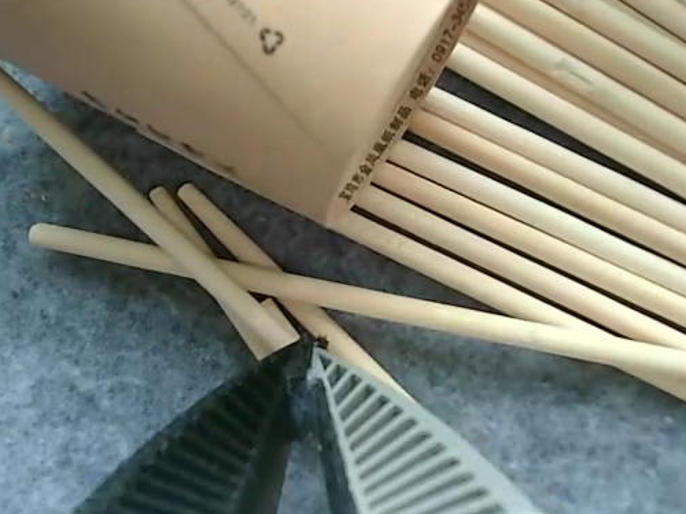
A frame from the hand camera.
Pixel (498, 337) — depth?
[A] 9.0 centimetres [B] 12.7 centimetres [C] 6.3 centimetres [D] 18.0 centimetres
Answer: [B]
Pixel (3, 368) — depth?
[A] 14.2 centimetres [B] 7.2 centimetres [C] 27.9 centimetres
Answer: [A]
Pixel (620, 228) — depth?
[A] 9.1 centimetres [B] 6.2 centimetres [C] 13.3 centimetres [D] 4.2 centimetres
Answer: [C]
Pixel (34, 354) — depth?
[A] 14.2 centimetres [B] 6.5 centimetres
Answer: [A]
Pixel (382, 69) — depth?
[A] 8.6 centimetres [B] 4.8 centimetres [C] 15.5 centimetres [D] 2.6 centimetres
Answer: [A]
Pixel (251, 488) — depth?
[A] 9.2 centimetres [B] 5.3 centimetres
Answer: [A]
